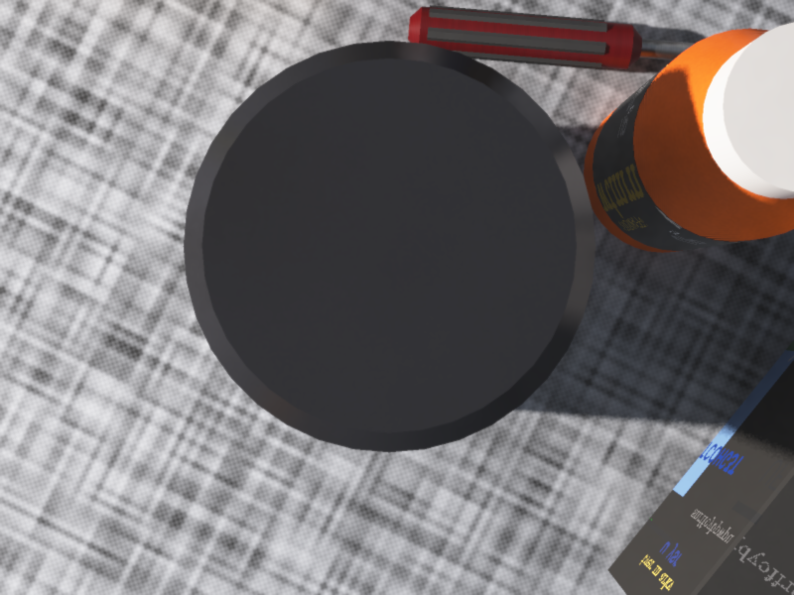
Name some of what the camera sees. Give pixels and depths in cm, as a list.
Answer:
- can (389, 246): 20.6 cm

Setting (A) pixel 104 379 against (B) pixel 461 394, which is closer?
(B) pixel 461 394

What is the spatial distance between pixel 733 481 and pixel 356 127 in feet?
0.448

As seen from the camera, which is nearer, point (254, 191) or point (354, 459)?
point (254, 191)

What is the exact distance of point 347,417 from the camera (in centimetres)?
20.6

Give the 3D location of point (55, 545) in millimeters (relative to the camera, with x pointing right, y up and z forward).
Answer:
(-92, -67, 316)

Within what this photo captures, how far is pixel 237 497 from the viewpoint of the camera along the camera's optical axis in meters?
0.316

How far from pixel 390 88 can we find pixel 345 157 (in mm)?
14

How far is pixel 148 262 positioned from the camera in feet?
1.038

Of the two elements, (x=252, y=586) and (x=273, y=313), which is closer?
(x=273, y=313)

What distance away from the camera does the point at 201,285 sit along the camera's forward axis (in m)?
0.207

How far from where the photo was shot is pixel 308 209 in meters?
0.206

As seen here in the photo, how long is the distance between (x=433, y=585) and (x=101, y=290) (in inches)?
4.72

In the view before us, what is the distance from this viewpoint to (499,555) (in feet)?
1.038

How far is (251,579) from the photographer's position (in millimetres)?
316

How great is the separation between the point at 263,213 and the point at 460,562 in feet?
0.479

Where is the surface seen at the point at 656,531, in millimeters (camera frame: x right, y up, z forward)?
(67, -61, 303)

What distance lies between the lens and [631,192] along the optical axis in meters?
0.263
